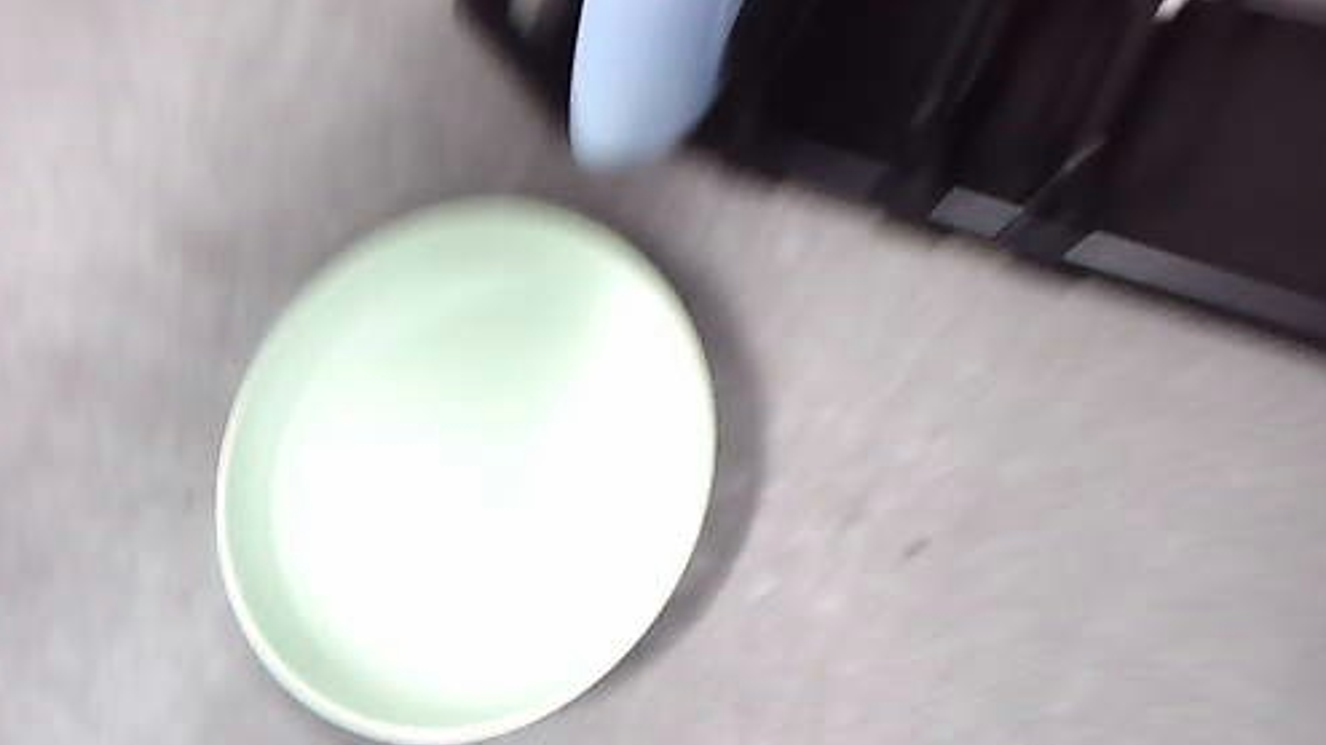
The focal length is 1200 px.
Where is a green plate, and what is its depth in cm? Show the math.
Position in the image: (470, 470)
Edge pixels: (269, 670), (663, 275)
Size in the image = √((663 − 269)² + (670 − 275)²) = 558 px
True size ≈ 20.2 cm
Depth = focal length × true size ÷ size in the image = 1200 × 20.2 ÷ 558 = 43.4 cm
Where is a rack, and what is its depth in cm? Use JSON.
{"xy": [1153, 135], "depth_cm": 39.7}
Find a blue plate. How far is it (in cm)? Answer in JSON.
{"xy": [657, 20], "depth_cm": 30.8}
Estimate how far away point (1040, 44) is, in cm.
41.1
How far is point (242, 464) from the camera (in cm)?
46.7
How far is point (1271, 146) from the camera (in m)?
0.384
